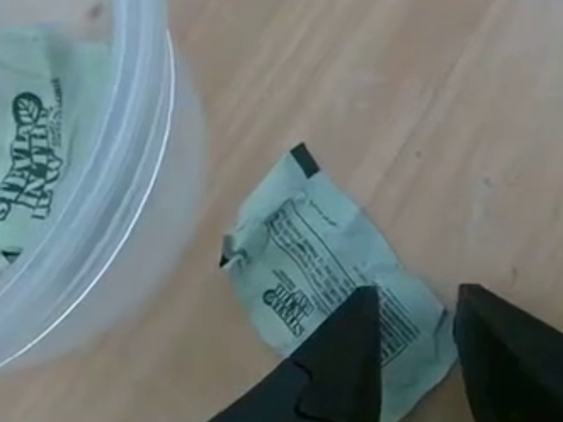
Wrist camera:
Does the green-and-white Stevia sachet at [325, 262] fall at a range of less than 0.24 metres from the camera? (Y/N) Y
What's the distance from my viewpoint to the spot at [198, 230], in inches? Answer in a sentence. The estimated depth of the spot at [198, 230] from the camera is 4.8 inches.
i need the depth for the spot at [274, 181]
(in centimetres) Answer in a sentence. Measured from the camera, the spot at [274, 181] is 11.9 centimetres away.
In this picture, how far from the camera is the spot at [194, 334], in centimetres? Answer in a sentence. The spot at [194, 334] sits 11.7 centimetres from the camera.
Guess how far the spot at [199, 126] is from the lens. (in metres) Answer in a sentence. Relative to the camera, the spot at [199, 126] sits at a depth of 0.129 metres.
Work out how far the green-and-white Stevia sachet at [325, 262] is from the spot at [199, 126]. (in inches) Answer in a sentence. The estimated distance from the spot at [199, 126] to the green-and-white Stevia sachet at [325, 262] is 1.7 inches.
